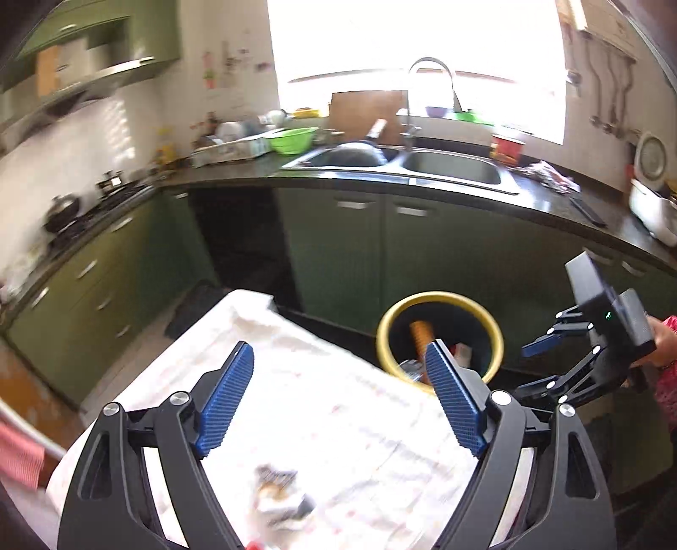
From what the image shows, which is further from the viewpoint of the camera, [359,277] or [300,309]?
[300,309]

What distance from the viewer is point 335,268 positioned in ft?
3.240

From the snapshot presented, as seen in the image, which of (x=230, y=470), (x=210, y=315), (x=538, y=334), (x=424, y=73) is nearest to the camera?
(x=230, y=470)

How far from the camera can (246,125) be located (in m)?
1.238

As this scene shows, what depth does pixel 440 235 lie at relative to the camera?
0.704m

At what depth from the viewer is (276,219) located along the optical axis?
0.958 meters

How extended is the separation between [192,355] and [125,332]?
50.31 inches

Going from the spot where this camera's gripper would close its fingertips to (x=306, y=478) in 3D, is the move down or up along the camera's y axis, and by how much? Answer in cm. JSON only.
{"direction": "down", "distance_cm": 19.3}

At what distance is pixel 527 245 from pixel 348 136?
888mm

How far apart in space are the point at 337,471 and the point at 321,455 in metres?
0.029

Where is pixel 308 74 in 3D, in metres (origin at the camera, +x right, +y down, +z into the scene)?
(-0.144, -1.082, 1.061)

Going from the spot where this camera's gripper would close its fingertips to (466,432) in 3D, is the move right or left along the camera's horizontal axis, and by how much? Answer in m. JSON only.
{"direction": "right", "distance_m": 0.044}

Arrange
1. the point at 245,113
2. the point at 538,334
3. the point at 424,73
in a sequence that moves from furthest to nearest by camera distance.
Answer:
the point at 245,113
the point at 424,73
the point at 538,334

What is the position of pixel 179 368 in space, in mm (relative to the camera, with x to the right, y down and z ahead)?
(-250, 143, 345)

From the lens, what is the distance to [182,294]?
4.992 feet

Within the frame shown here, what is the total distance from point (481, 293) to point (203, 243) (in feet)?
4.472

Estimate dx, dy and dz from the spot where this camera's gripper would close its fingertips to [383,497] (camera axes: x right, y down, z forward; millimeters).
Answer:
(52, 204, 76)

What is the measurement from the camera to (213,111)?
131.5cm

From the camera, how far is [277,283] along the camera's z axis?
1.231 m

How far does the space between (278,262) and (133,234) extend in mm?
882

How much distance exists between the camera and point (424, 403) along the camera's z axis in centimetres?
29.3

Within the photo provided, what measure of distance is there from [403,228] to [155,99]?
206.3cm

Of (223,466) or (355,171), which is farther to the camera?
(355,171)

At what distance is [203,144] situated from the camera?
130.6cm

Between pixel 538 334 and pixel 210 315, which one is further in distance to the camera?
pixel 538 334

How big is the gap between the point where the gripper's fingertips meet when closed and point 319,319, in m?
1.153

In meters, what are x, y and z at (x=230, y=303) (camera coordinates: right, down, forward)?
(-0.186, 0.043, 0.434)
